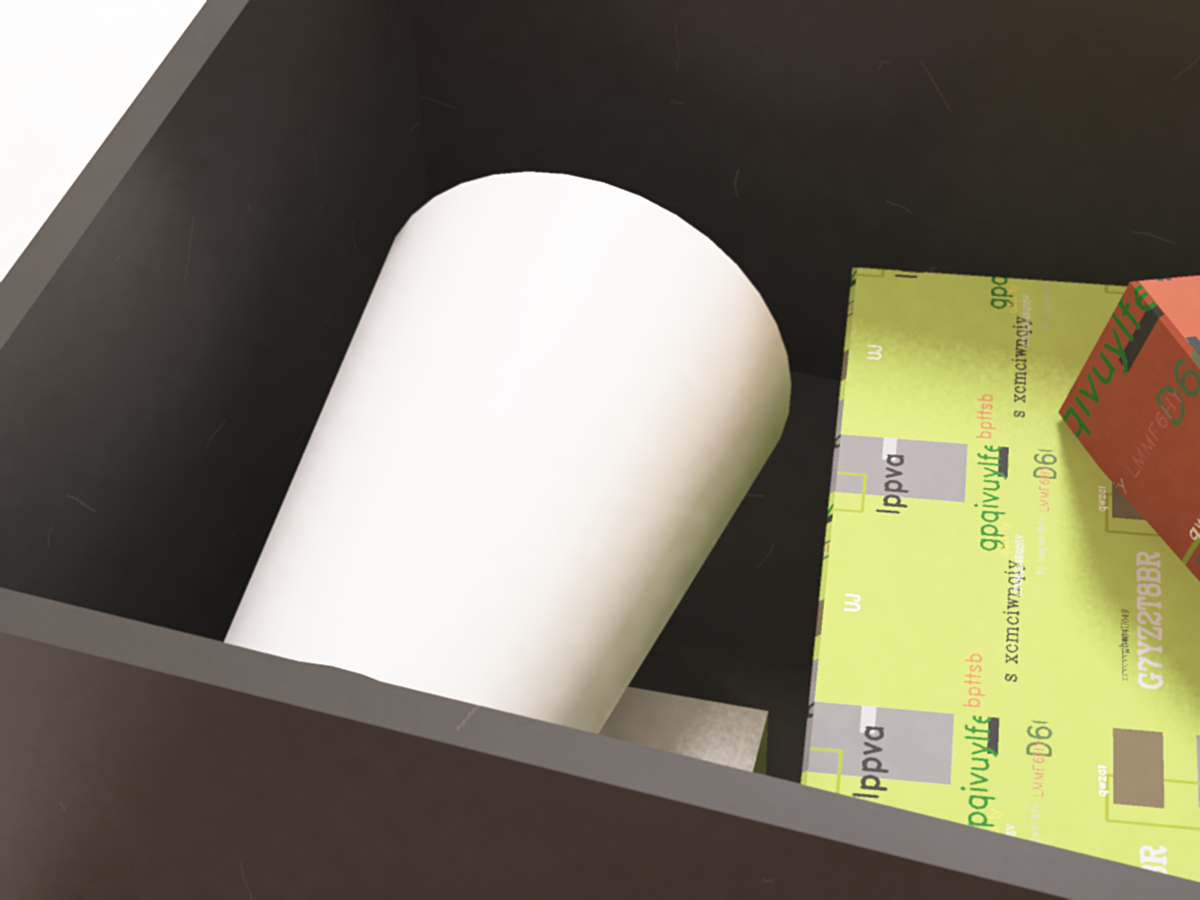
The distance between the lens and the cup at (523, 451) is 38.9 cm.
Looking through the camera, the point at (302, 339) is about 47.4 cm away.
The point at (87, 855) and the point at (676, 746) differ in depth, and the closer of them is the point at (87, 855).
